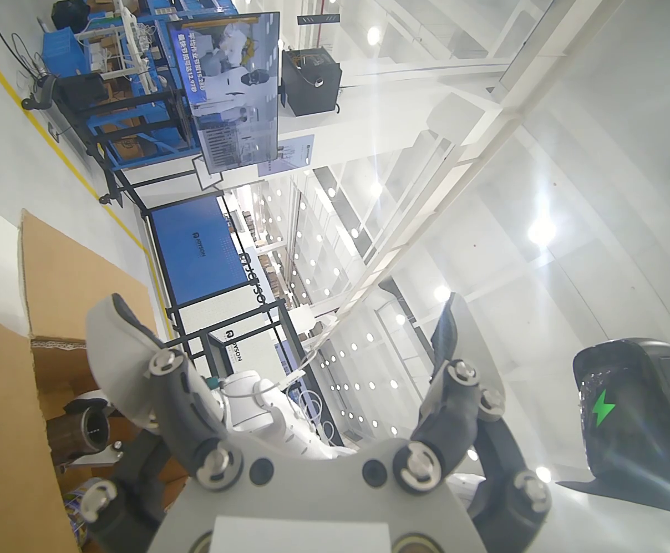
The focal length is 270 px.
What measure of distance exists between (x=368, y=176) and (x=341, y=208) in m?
0.910

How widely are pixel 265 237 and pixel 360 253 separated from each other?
2204 mm

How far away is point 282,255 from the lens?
6185 millimetres

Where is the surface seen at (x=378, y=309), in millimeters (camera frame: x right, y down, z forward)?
(1039, 799, 6404)

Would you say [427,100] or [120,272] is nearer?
[120,272]

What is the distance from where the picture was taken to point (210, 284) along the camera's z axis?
3276 mm

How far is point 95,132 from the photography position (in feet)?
7.648

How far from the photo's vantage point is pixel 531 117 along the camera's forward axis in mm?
4072

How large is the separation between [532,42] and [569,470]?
6.332 metres

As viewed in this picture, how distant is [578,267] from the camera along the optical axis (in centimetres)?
398.7

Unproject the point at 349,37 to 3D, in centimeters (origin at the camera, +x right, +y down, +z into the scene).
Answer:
(24.0, -393.2, 429.5)

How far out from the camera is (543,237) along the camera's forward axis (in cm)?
422.5

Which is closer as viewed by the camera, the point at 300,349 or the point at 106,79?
the point at 300,349

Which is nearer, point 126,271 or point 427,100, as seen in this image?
point 126,271

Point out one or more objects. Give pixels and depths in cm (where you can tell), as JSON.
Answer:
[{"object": "metal ring", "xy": [89, 428]}, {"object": "box", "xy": [64, 276], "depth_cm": 25.2}]

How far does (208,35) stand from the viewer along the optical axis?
5.723 feet

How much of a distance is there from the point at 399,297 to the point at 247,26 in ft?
17.554

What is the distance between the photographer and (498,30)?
138.35 inches
